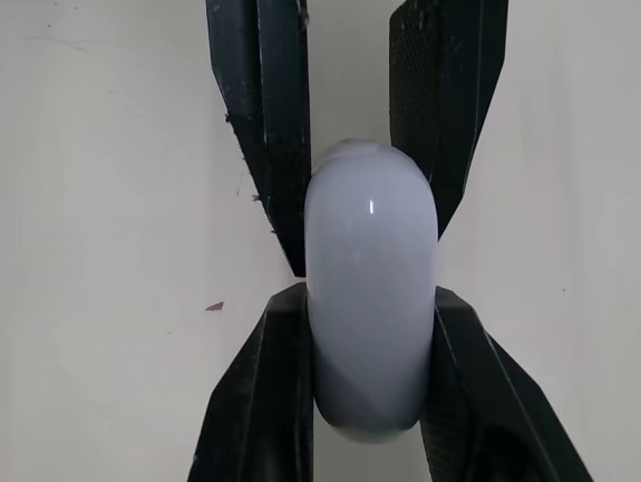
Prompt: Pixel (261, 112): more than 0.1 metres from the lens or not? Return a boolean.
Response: False

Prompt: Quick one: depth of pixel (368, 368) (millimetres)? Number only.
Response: 65

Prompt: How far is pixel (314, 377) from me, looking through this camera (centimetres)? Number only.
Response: 7

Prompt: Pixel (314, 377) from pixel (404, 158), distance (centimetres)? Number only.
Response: 4

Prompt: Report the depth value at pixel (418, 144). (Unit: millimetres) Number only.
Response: 85

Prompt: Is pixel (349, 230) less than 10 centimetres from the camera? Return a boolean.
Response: True

